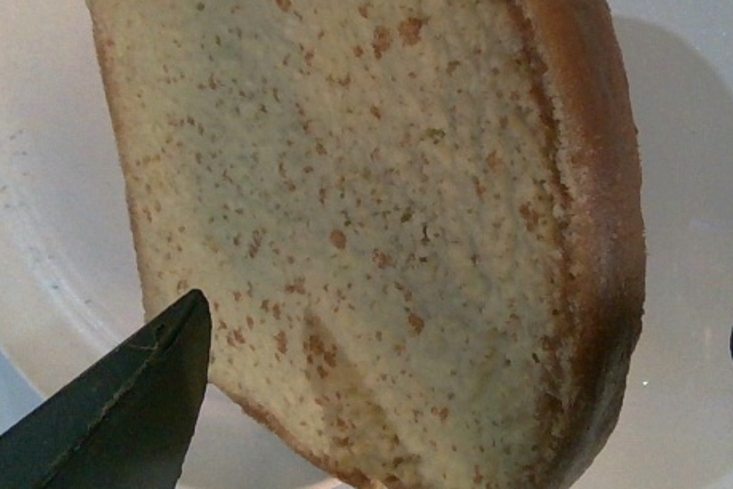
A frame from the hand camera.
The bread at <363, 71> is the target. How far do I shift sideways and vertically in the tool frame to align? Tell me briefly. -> Move 1.6 cm left and 3.5 cm up.
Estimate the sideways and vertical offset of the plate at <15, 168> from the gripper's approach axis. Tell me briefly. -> It's 14.7 cm left and 3.7 cm down.
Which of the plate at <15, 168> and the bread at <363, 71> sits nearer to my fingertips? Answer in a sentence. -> If you compare the plate at <15, 168> and the bread at <363, 71>, the one nearest the gripper jaws is the bread.
